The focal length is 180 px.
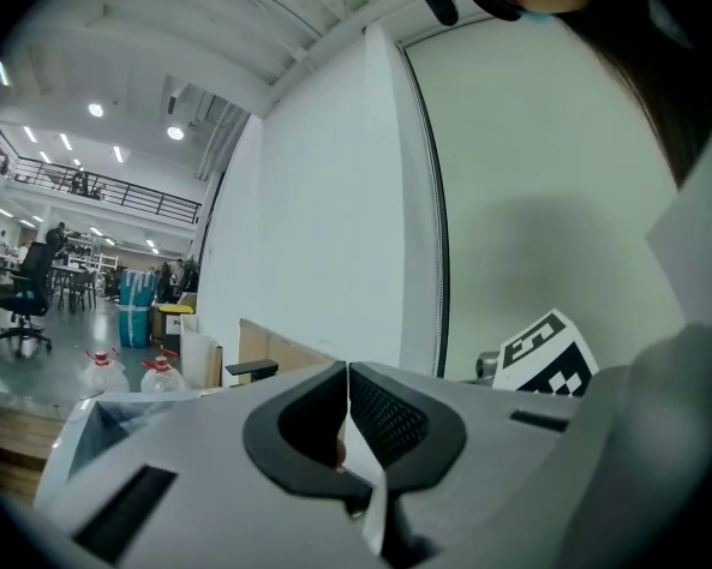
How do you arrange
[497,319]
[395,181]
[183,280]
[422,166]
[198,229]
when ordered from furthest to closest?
[198,229] > [183,280] > [422,166] > [497,319] > [395,181]

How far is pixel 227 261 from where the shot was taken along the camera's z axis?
0.99m

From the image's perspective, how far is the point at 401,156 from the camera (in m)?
0.30

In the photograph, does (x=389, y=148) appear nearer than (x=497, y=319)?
Yes

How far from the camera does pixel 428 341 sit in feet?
1.26

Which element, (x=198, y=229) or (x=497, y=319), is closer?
(x=497, y=319)

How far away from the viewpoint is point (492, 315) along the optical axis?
367 mm

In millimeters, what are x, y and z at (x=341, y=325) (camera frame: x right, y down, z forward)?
(-28, 80, 344)

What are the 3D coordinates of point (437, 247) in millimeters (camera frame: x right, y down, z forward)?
(220, -97, 457)

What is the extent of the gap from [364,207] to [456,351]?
403 millimetres

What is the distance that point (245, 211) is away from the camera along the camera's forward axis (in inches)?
35.36

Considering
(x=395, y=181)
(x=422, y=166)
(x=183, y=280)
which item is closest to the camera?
(x=395, y=181)

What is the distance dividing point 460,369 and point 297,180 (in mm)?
762

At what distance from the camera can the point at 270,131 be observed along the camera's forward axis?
960mm

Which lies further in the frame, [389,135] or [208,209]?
[208,209]

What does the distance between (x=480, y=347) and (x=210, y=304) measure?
169.3 centimetres

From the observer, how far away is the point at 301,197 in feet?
1.70

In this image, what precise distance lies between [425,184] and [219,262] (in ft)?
4.69

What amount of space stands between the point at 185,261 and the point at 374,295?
524.9cm

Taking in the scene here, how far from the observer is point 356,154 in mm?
380

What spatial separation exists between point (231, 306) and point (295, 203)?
2.207ft

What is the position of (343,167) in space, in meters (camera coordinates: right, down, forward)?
(-0.028, -0.294, 0.401)

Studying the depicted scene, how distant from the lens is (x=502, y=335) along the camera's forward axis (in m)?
0.35
